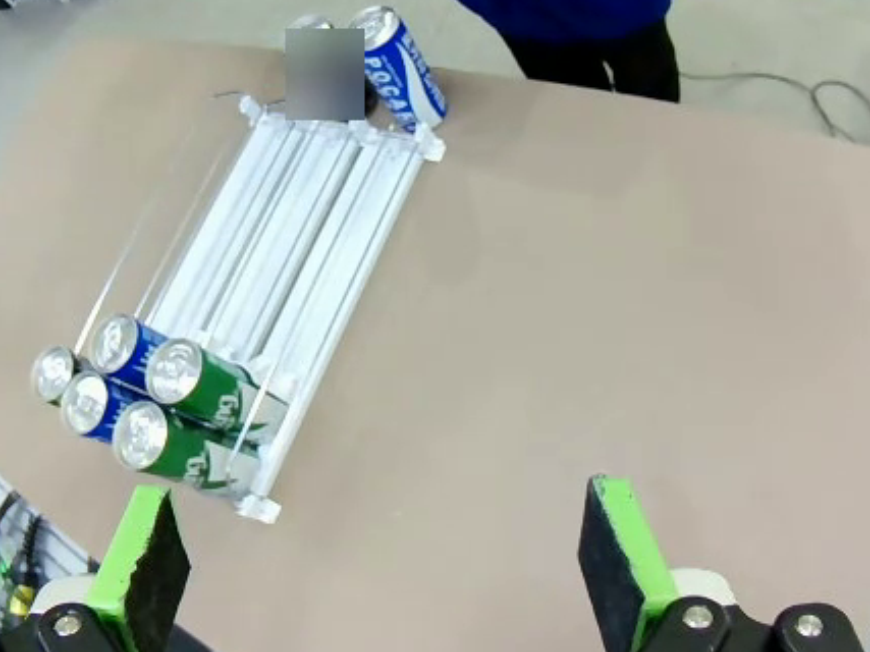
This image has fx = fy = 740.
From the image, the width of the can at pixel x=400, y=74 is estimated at 0.049 m.
